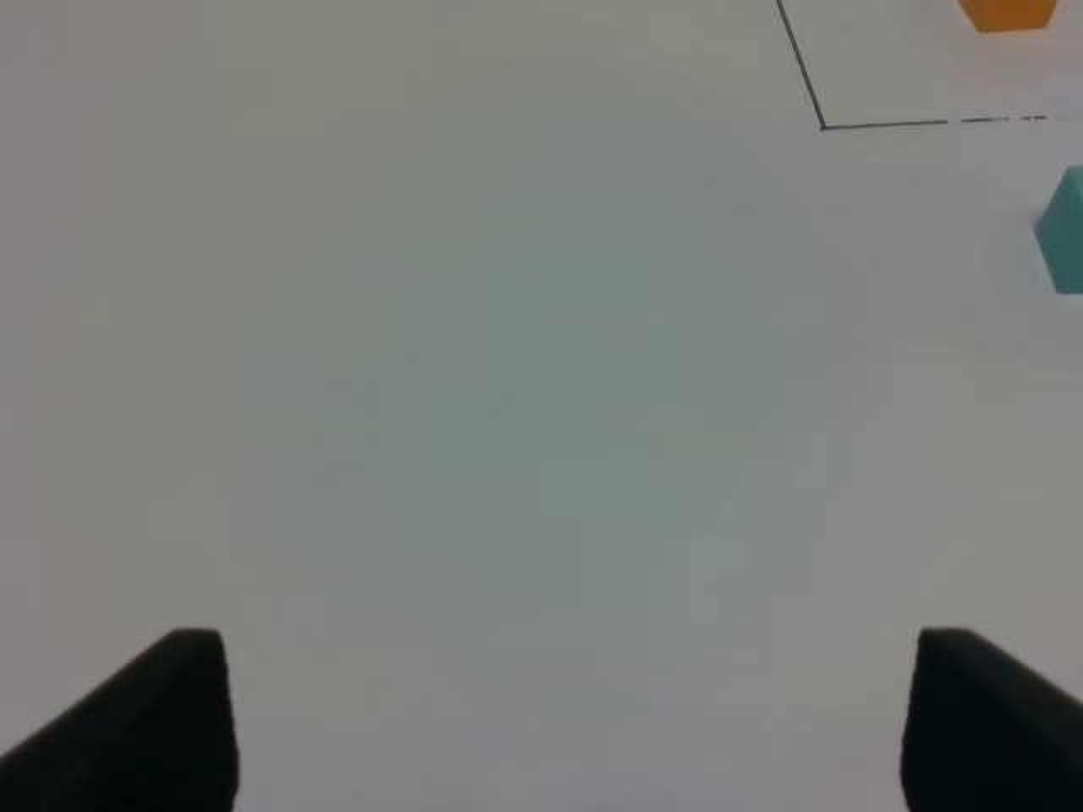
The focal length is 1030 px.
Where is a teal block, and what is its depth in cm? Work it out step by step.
Position in the image: (1066, 229)
Endpoints: (1058, 183), (1058, 293)
Size in pixels = 293 − 183 = 110 px
Physical size ≈ 5.2 cm
Distance from the camera = focal length × physical size ÷ size in pixels = 1030 × 5.2 ÷ 110 = 48.7 cm
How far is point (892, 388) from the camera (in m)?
0.42
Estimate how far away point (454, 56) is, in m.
0.58
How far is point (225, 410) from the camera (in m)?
0.42
